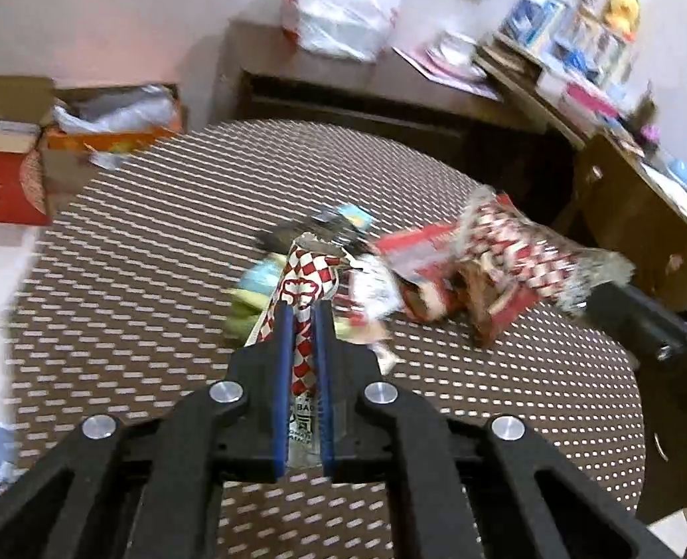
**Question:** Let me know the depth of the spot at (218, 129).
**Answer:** Its depth is about 413 mm.

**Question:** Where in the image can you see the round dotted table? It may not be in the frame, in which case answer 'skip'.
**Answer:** (181, 264)

